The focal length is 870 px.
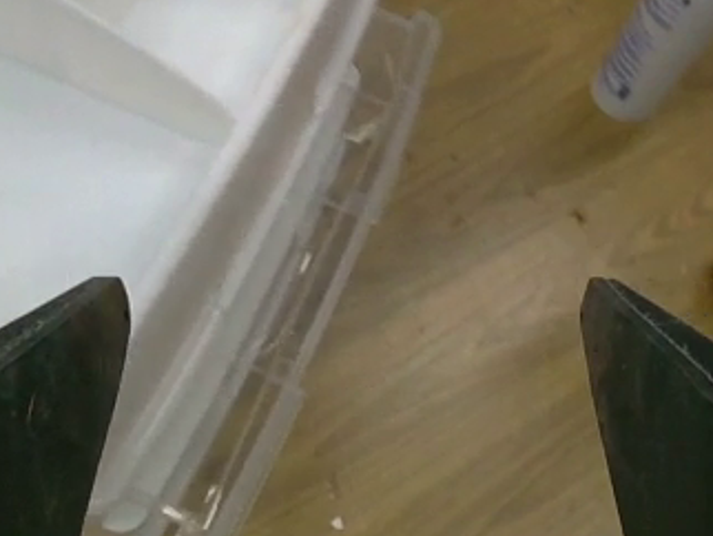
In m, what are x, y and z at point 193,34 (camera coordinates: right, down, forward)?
(-0.051, -0.073, 0.266)

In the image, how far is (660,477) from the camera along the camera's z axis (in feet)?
0.36

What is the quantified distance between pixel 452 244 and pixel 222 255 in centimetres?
22.7

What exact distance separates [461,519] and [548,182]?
192mm

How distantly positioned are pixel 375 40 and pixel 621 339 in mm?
415

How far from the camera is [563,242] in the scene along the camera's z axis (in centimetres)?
48.0

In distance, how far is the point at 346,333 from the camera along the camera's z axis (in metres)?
0.45

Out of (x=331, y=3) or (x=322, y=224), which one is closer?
(x=331, y=3)

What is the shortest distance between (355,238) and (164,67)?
0.25 meters

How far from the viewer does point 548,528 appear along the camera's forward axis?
0.42m

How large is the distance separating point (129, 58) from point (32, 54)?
37 mm

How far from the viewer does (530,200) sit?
1.599 feet

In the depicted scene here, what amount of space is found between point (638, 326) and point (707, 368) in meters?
0.02

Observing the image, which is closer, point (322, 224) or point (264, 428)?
point (264, 428)

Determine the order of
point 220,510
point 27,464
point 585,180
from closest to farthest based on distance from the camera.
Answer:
point 27,464 < point 220,510 < point 585,180

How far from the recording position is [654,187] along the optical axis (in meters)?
0.50

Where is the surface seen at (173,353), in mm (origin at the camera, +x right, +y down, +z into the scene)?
(-55, 25, 268)

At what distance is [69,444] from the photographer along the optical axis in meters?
0.13

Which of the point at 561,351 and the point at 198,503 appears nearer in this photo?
the point at 198,503

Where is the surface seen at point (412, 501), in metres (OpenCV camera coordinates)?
(0.027, 0.110, 0.422)

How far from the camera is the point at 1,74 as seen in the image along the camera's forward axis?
0.26 m

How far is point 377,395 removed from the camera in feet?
1.44

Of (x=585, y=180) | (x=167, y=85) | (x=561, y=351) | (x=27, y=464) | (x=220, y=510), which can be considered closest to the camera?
(x=27, y=464)
